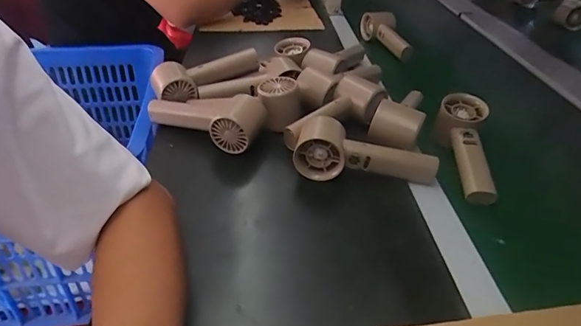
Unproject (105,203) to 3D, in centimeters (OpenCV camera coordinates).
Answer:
(-12.6, 2.7, 28.0)

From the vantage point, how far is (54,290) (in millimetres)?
604

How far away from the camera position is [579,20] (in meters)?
1.003

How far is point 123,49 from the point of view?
790mm

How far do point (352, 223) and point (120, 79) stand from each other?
0.592 m

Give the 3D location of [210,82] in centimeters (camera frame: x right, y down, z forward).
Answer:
(-11.8, -11.7, 60.2)

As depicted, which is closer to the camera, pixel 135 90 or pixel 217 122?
pixel 217 122

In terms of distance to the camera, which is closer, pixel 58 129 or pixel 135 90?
pixel 58 129

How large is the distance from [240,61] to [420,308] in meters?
0.417

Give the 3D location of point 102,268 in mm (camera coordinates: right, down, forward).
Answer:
(-123, 70, 271)

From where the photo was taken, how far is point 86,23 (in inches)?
34.40

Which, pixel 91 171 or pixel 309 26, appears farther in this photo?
pixel 309 26

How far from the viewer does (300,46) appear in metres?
0.663

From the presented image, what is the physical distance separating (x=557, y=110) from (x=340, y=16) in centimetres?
49.0

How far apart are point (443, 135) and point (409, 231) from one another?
0.187 meters

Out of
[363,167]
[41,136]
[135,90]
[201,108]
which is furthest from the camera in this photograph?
[135,90]

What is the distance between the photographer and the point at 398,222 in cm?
42.4

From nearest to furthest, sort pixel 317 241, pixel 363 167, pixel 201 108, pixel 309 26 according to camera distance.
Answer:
pixel 317 241
pixel 363 167
pixel 201 108
pixel 309 26

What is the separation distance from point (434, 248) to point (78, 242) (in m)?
0.304

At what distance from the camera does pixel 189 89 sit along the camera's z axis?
0.574 metres

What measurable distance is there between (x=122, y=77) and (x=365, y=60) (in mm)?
470

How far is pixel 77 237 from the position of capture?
274mm

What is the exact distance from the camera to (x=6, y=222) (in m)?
0.248
